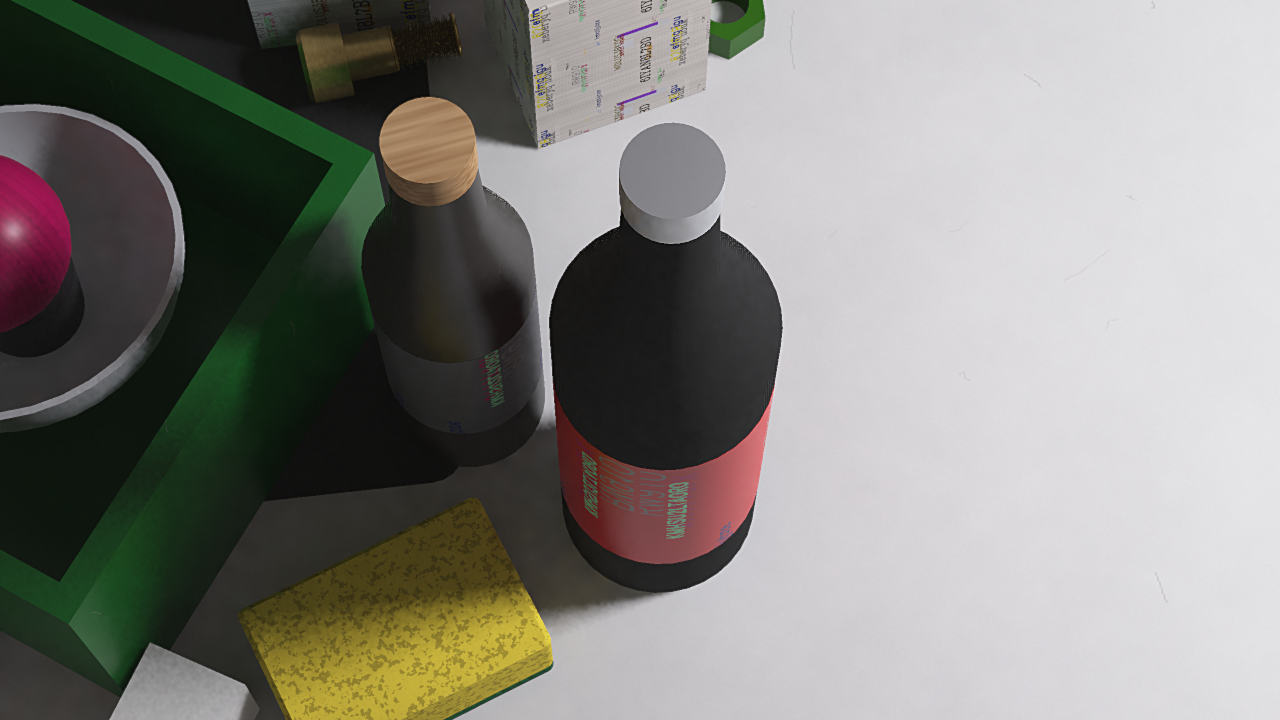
the sponge at [403, 627] distance to camera (cm): 90.8
the bolt at [369, 53] depth estimate (cm): 101.0
distance camera to point [104, 322] (cm): 93.8
